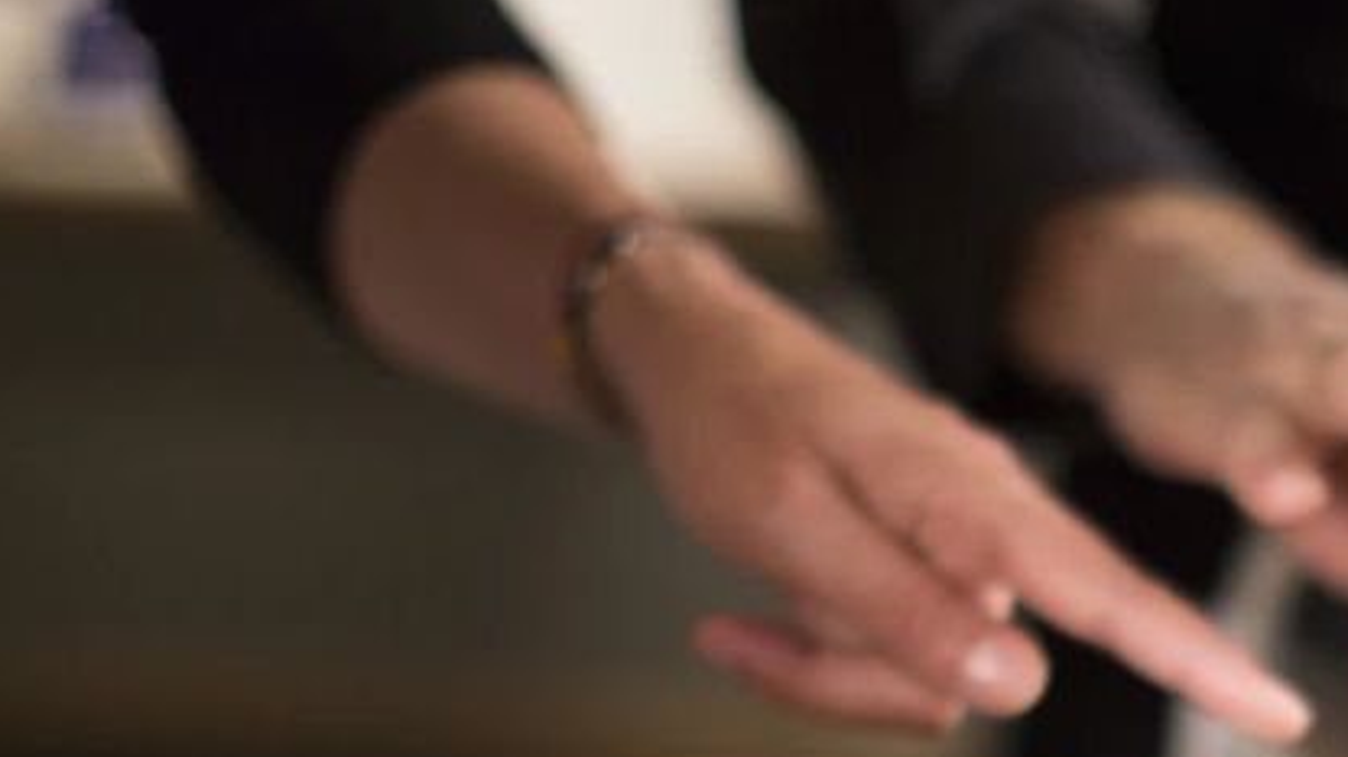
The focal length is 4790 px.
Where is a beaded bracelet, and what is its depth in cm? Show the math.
Pixel: (583, 307)
Edge pixels: (579, 391), (625, 216)
Apparent size = √((625 − 579)² + (391 − 216)²) = 181 px
Physical size ≈ 4.8 cm
Depth = focal length × physical size ÷ apparent size = 4790 × 4.8 ÷ 181 = 127.0 cm
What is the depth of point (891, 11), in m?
1.459
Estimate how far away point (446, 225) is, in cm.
130.9
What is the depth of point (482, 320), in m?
1.319
